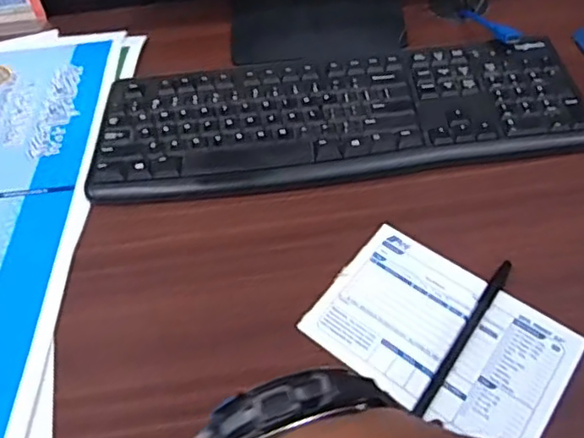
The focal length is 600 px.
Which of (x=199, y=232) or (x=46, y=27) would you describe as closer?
(x=199, y=232)

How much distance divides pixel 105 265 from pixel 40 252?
0.057 meters

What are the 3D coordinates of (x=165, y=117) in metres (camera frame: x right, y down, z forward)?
(-0.116, -0.096, 0.559)

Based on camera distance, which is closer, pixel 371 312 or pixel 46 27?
pixel 371 312

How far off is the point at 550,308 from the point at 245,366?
0.217 metres

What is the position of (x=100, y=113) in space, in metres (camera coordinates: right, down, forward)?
(-0.184, -0.105, 0.590)

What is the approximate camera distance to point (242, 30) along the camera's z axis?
643 mm

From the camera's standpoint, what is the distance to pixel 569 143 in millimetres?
499

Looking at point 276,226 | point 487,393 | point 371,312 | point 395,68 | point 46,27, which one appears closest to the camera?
point 487,393

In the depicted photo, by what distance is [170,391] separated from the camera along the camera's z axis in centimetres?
43.8

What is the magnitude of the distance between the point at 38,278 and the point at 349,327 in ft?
0.794

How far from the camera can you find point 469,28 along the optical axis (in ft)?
2.040

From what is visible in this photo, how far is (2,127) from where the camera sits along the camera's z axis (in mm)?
603

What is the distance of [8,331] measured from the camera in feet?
1.521

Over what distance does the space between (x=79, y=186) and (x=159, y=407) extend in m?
0.209

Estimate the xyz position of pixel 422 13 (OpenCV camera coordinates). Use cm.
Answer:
(15.1, -23.6, 65.6)

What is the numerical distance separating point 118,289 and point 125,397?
83 millimetres

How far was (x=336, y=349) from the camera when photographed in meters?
0.429

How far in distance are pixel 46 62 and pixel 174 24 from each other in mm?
145

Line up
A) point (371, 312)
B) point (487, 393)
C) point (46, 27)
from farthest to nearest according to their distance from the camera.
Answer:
1. point (46, 27)
2. point (371, 312)
3. point (487, 393)

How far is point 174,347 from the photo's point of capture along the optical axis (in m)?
0.456

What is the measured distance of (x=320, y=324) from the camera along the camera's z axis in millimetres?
438
